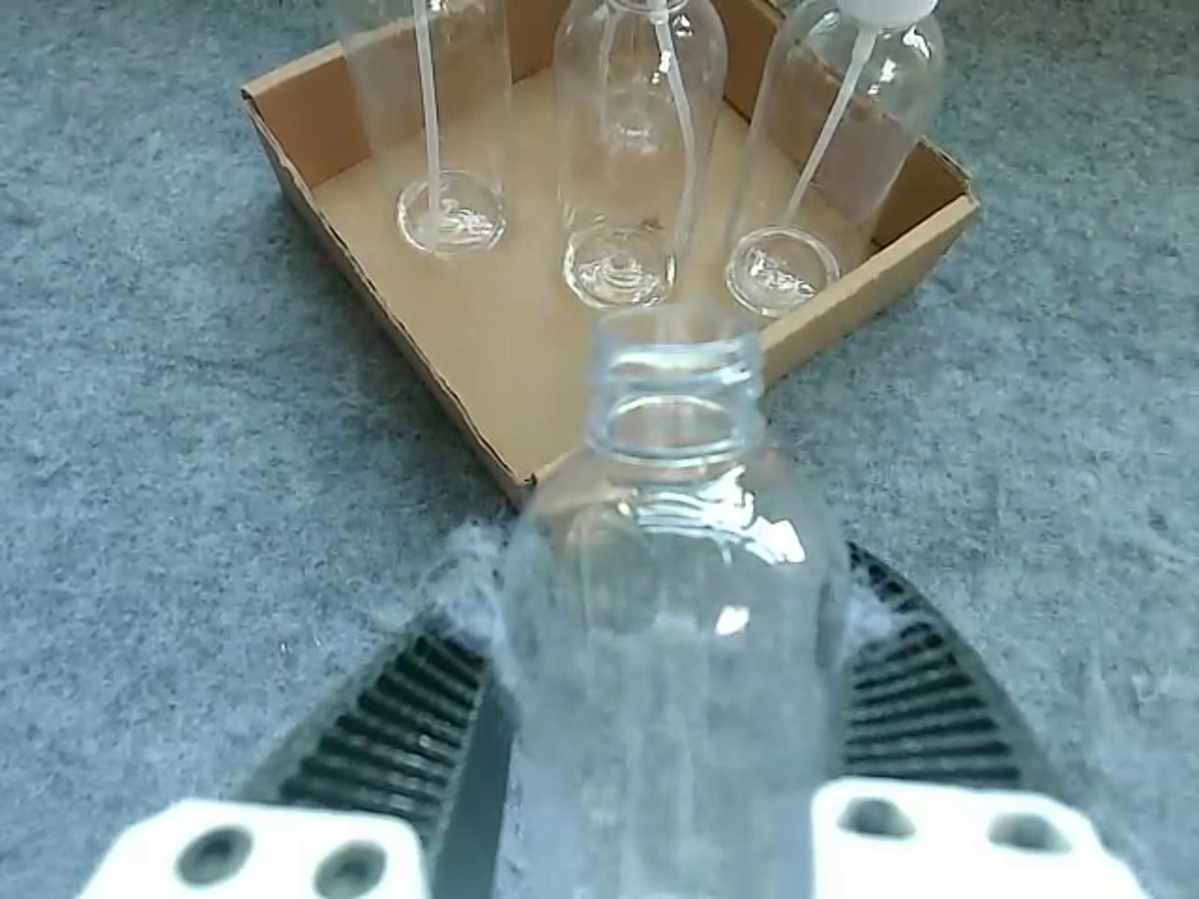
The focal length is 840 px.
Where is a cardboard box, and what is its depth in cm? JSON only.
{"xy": [489, 326], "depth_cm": 26.2}
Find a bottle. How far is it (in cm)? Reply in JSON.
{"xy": [855, 66], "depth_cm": 18.3}
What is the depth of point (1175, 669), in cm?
22.7
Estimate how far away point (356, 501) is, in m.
0.237
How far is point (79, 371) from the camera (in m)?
0.251
